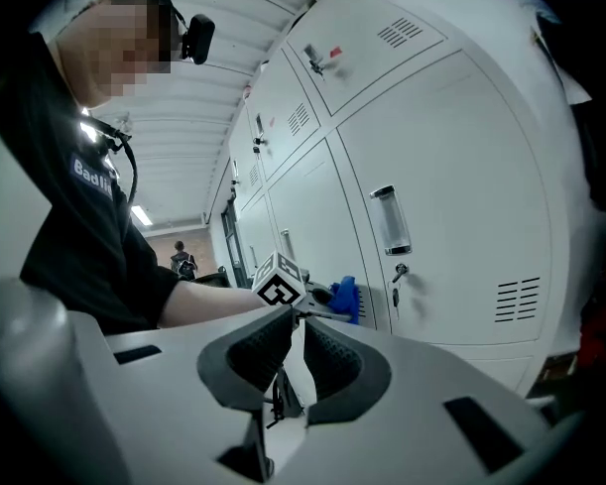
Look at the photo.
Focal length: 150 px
Roughly how far is the cloth at pixel 343,299 from the surface at 373,327 in the actual scene?
A. 8.0 in
B. 3.9 in
B
I'd like the distance from the camera to the cloth at pixel 343,299.
A. 54.6 in
B. 10.7 in
C. 18.4 in
D. 31.7 in
B
Between the surface at 289,230 and the surface at 200,254, how far is it?
A. 154.0 in
B. 742.0 in
C. 338.1 in
D. 1628.4 in
A
The surface at 373,327 or the surface at 163,211, farther from camera?
A. the surface at 373,327
B. the surface at 163,211
B
